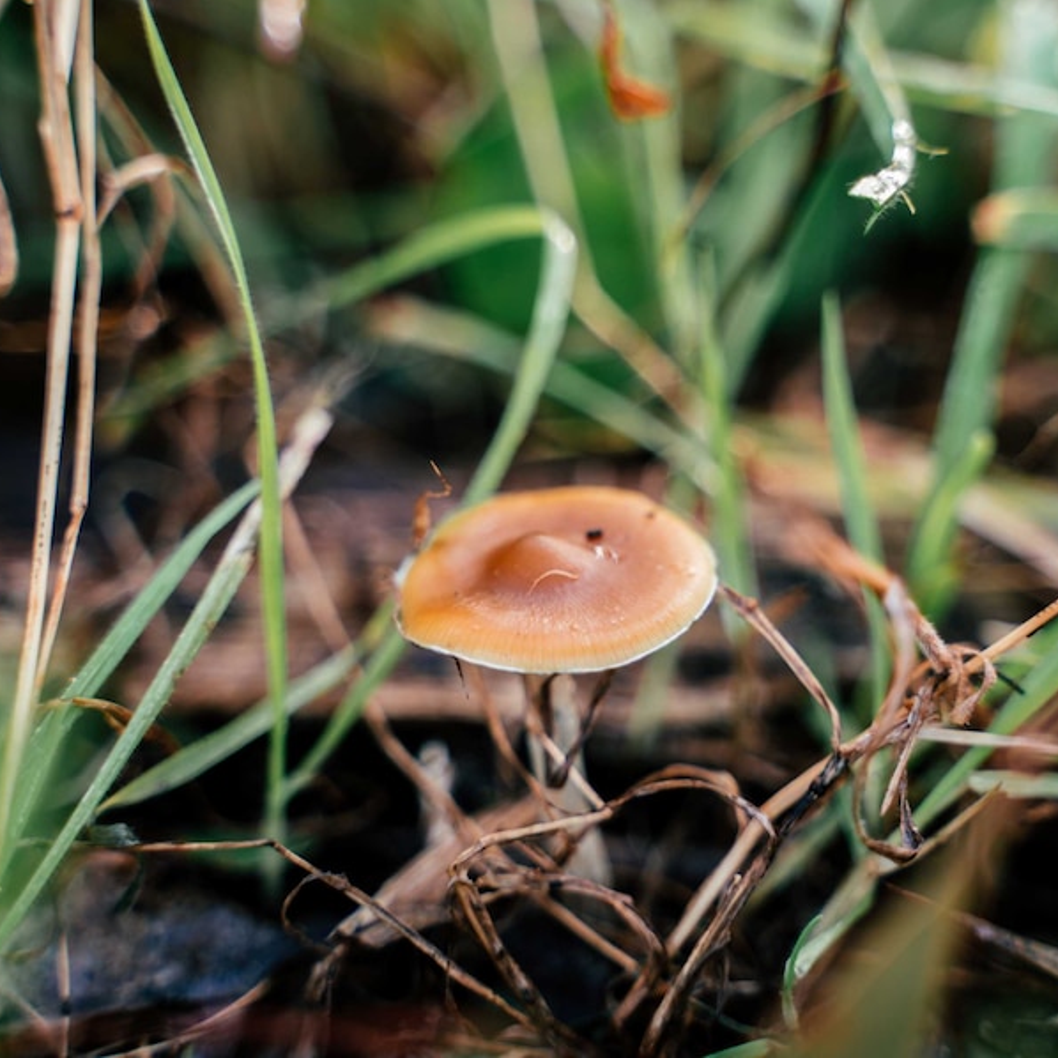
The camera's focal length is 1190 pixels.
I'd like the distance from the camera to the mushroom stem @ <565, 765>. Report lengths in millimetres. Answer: Around 134 mm.
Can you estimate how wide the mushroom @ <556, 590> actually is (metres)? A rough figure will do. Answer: 0.03 m or so.
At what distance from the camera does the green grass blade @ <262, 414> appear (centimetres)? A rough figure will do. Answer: Around 12 cm.
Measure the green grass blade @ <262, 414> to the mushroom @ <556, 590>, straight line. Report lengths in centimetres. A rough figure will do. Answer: Somewhere around 4 cm.
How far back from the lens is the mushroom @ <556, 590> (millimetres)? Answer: Roughly 126 mm from the viewpoint.
